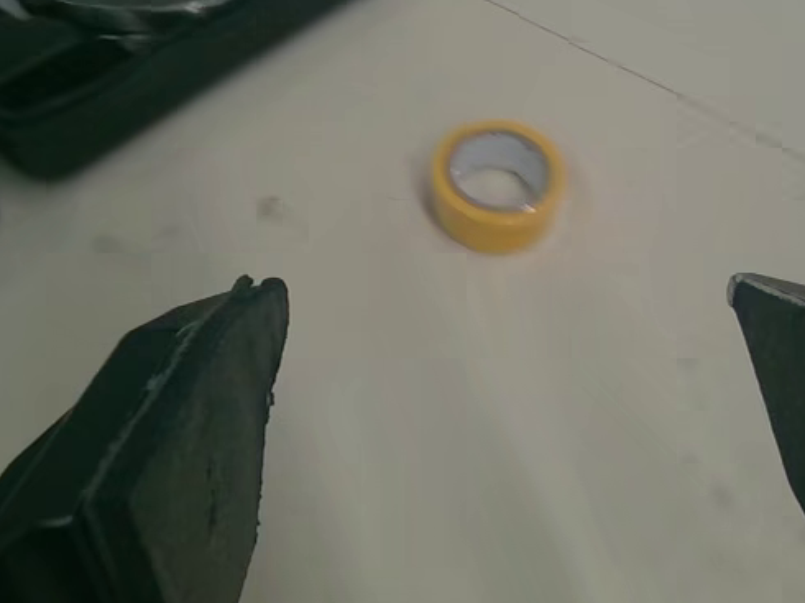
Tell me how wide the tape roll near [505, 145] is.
45 mm.

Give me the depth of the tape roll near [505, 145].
229 mm.

